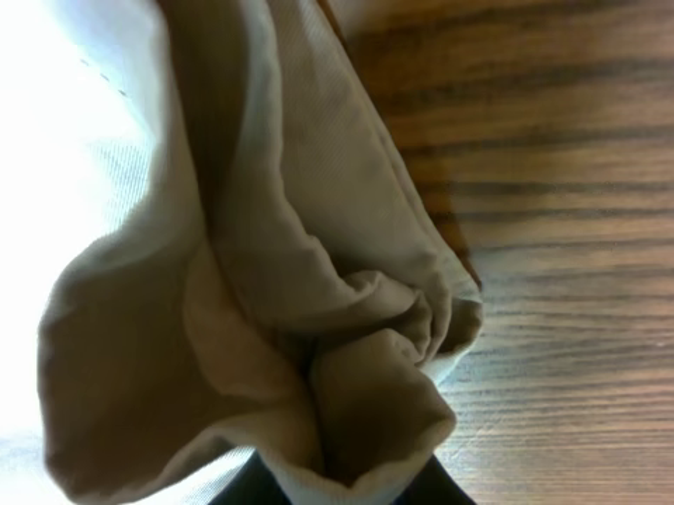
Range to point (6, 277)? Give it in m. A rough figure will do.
0.10 m.

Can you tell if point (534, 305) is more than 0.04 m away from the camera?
Yes.

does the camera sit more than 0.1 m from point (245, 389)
No.

